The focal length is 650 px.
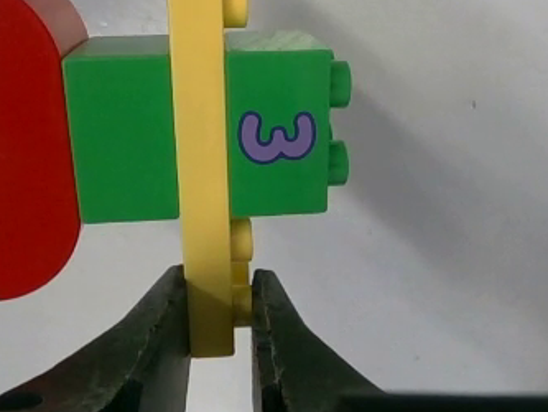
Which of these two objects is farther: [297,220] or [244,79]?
[297,220]

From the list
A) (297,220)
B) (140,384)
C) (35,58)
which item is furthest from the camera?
(297,220)

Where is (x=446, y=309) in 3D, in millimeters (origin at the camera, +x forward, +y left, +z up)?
(240, -63, -38)

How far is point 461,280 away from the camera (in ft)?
0.776

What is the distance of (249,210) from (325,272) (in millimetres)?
123

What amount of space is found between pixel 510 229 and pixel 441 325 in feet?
0.143

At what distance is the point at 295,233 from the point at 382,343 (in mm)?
54

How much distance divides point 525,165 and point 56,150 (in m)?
0.164

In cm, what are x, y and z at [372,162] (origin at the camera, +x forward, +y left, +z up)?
(22.8, -3.4, 1.5)

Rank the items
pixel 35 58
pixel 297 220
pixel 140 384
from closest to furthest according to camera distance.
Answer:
1. pixel 140 384
2. pixel 35 58
3. pixel 297 220

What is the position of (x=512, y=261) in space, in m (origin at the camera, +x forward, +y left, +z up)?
(0.232, -0.084, -0.020)

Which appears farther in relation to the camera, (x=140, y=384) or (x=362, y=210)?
(x=362, y=210)

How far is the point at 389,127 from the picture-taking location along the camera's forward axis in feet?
0.735

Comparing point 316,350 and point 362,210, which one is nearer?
point 316,350

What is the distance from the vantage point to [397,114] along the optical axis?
8.75 inches

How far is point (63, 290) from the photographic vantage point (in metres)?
0.259

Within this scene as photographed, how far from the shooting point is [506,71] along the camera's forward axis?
0.214 metres

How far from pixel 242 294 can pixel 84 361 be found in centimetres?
4.8

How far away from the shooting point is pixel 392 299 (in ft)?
0.794

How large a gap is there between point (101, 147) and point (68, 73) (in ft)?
0.047

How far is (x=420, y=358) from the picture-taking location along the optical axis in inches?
9.74

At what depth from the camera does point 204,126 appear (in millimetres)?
117

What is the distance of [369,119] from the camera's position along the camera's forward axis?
0.736 feet
